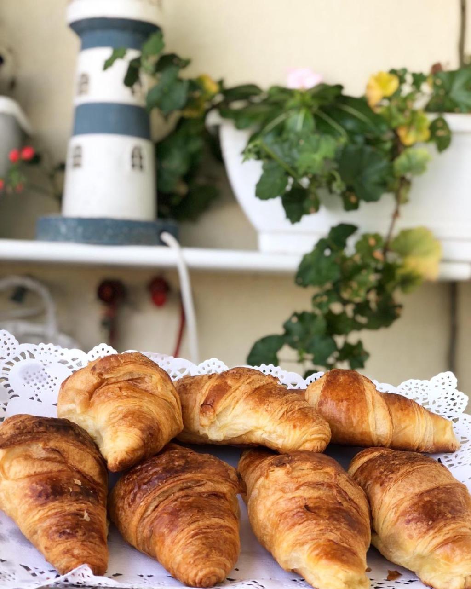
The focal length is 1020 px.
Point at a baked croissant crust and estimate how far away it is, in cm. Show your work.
Location: (248, 412)
Edges: (180, 397), (330, 430)
Size in the image = √((330 - 180)² + (430 - 397)²) = 154 px
True size ≈ 11.1 cm
Distance from the camera = focal length × true size / size in the image = 1020 × 11.1 / 154 = 73.5 cm
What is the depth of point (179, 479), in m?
0.685
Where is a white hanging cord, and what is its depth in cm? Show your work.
Location: (185, 294)
Edges: (169, 233), (198, 361)
Size in the image = √((198 - 169)² + (361 - 233)²) = 131 px
True size ≈ 15.9 cm
Distance from the camera = focal length × true size / size in the image = 1020 × 15.9 / 131 = 123.8 cm
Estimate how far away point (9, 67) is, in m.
1.299
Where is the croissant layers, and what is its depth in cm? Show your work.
Location: (376, 416)
Edges: (306, 390), (458, 445)
Size in the image = √((458 - 306)² + (445 - 390)²) = 162 px
True size ≈ 12.0 cm
Distance from the camera = focal length × true size / size in the image = 1020 × 12.0 / 162 = 75.6 cm
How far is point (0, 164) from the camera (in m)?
1.212
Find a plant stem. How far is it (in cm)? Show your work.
Location: (393, 220)
Edges: (385, 255), (401, 180)
Size in the image = √((401 - 385)² + (255 - 180)²) = 77 px
True size ≈ 8.9 cm
Distance from the camera = focal length × true size / size in the image = 1020 × 8.9 / 77 = 117.9 cm
